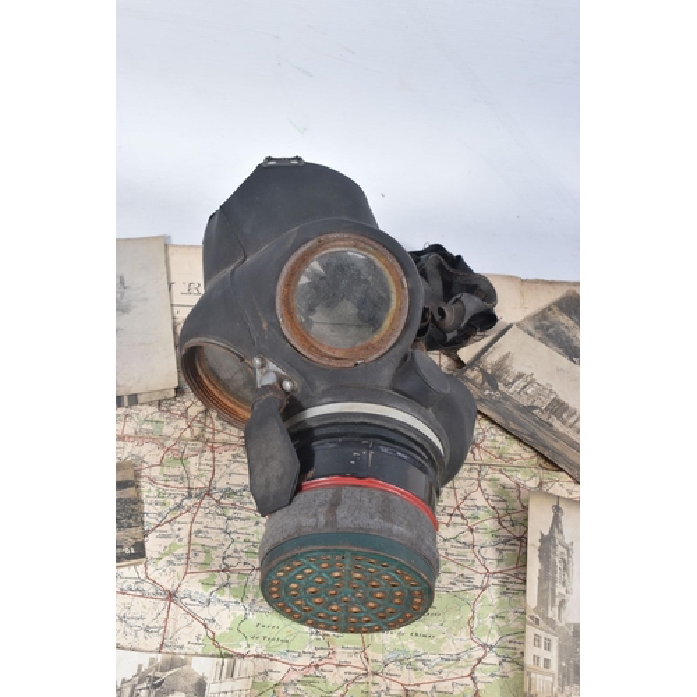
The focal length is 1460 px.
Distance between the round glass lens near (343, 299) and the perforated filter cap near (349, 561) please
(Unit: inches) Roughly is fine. 5
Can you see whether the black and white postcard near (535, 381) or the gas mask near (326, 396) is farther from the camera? black and white postcard
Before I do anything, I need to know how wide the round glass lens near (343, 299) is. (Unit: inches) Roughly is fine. 2
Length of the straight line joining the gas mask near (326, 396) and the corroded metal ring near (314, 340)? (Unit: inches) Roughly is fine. 1
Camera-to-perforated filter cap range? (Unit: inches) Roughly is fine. 26
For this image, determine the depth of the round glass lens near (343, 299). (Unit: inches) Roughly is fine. 27
